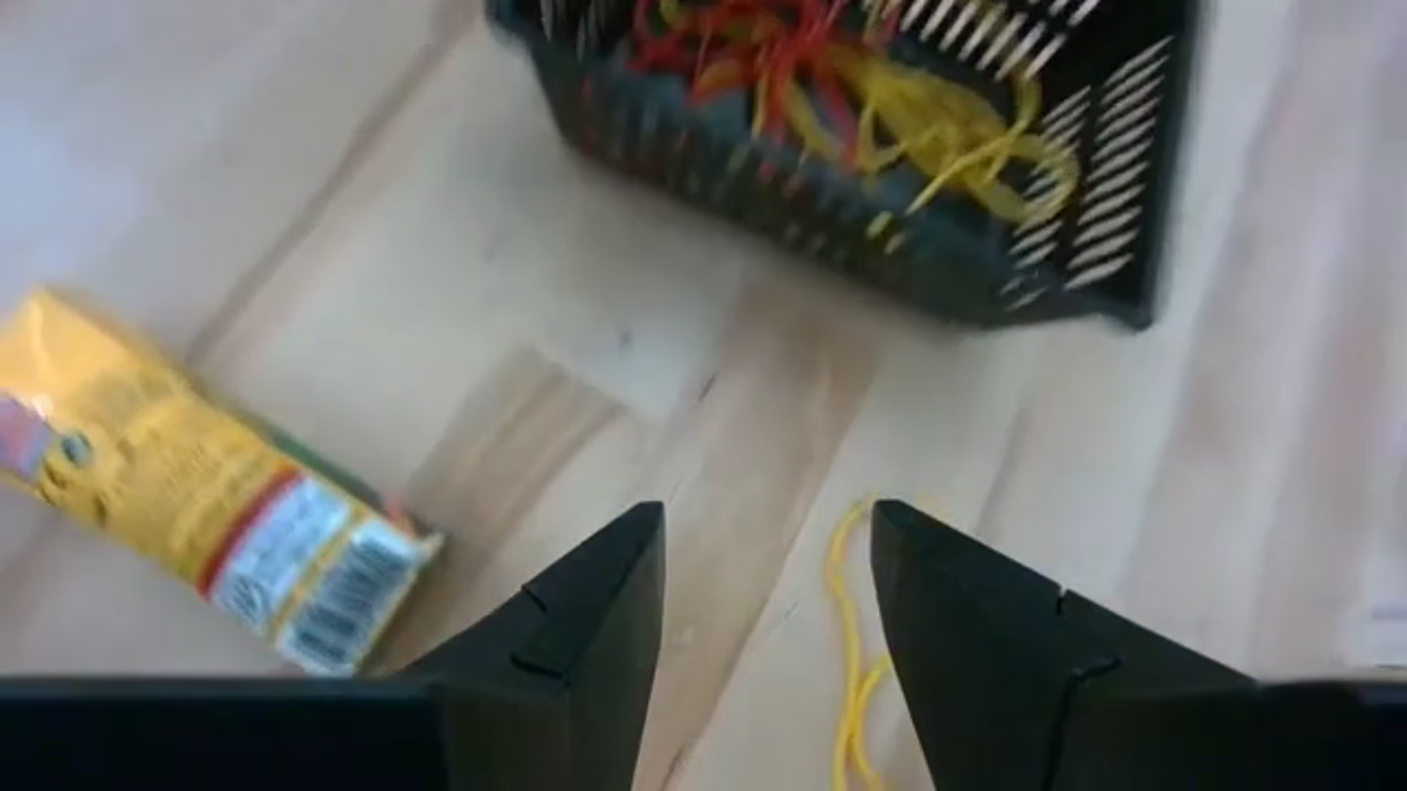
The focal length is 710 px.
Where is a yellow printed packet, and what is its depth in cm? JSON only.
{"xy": [190, 510], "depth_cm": 13.2}
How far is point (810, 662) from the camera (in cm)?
17.5
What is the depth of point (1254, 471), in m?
0.220
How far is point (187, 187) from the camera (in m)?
0.165
